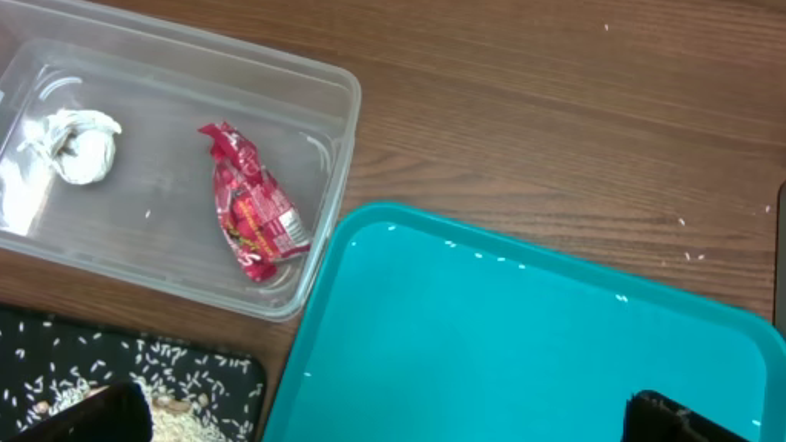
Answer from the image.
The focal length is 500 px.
Report fingertip-to-white tissue ball at (82, 146) range. That's about 41.8 centimeters.
